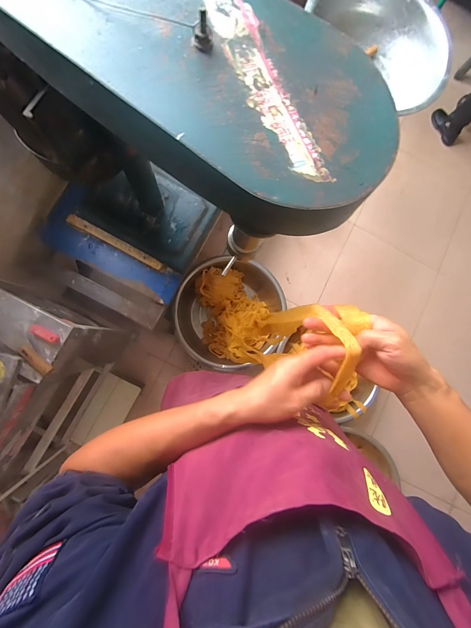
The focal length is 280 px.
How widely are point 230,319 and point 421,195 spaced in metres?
1.46

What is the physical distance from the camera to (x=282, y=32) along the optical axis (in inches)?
14.21

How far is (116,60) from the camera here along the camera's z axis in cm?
31.2

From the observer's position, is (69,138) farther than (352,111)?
Yes

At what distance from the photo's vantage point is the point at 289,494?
22.4 cm

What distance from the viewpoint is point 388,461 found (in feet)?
4.40

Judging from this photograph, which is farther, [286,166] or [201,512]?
[286,166]

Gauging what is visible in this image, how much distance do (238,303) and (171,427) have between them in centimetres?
109.0

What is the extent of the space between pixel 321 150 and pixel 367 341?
0.24 metres

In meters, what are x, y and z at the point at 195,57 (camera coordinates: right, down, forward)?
(-0.048, -0.307, 0.331)

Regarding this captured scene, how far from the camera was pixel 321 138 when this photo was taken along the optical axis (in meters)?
0.34

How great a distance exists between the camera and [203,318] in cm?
145.9

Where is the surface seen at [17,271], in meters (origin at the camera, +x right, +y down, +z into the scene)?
(-0.752, -0.148, 0.952)

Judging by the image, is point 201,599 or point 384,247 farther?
point 384,247

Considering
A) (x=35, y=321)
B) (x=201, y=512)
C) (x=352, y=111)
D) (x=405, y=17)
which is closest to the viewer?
(x=201, y=512)

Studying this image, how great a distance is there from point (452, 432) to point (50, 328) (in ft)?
2.71

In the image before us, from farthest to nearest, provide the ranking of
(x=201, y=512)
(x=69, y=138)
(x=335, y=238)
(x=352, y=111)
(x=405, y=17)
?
(x=335, y=238) → (x=405, y=17) → (x=69, y=138) → (x=352, y=111) → (x=201, y=512)

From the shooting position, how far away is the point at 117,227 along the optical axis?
0.92 m

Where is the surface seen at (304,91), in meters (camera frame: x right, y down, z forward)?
(0.089, -0.285, 0.354)

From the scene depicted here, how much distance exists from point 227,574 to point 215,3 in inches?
23.15

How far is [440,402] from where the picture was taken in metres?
0.35

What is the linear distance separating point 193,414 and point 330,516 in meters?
0.18

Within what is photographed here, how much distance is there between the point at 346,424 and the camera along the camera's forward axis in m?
1.37
